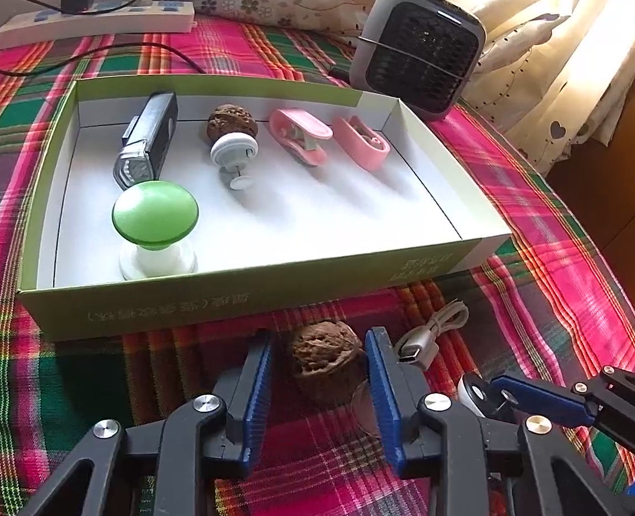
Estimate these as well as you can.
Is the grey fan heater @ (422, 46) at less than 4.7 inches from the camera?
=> no
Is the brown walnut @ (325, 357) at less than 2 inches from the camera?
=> no
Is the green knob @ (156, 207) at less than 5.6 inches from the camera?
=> yes
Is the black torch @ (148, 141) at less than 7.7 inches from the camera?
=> yes
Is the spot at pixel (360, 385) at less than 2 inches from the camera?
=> no
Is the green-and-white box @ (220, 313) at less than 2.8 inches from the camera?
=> no
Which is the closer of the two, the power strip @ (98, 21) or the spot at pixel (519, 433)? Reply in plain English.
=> The spot at pixel (519, 433) is in front.
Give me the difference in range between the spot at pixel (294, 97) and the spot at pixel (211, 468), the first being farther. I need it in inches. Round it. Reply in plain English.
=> 6 inches farther.
